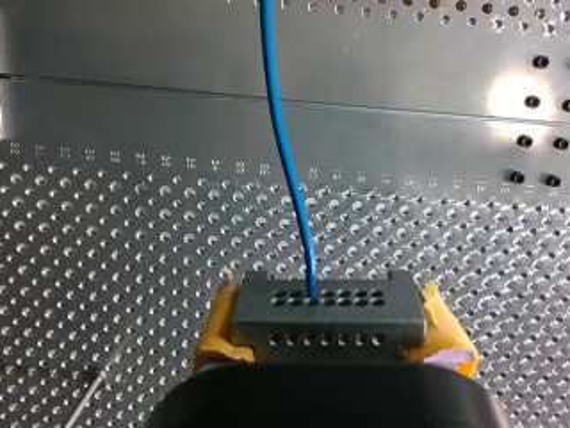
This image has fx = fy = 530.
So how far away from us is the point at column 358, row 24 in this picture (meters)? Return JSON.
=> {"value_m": 0.405}
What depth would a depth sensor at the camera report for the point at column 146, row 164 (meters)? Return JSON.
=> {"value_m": 0.445}
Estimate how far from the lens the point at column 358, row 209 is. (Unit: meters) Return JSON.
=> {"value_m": 0.447}
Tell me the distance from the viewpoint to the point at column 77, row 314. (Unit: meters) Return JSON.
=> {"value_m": 0.488}
